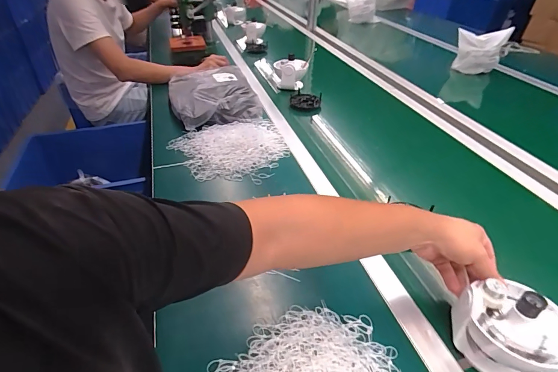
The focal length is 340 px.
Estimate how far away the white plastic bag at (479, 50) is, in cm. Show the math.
Edge pixels: (457, 30), (514, 30)
True size ≈ 21.3 cm
Size in the image = 514 − 457 = 57 px
Depth = focal length × true size / size in the image = 340 × 21.3 / 57 = 127.1 cm
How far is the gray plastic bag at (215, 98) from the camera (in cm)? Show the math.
Edge pixels: (170, 109), (254, 92)
True size ≈ 27.3 cm
Size in the image = √((254 − 170)² + (109 − 92)²) = 86 px
Depth = focal length × true size / size in the image = 340 × 27.3 / 86 = 107.9 cm
